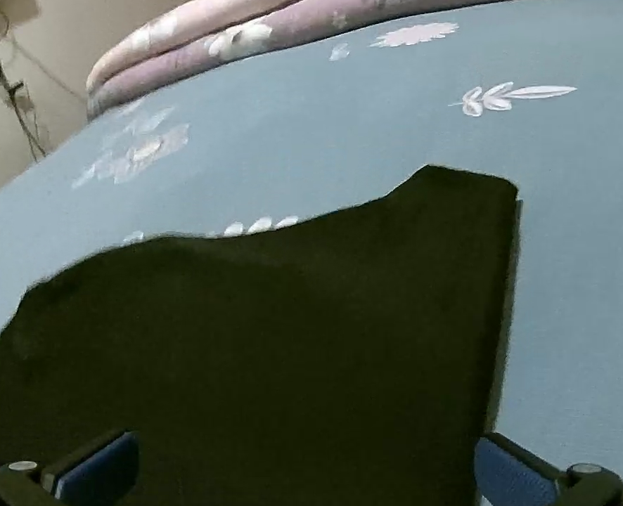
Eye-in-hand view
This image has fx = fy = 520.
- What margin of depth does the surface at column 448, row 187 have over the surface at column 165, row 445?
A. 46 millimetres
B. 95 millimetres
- B
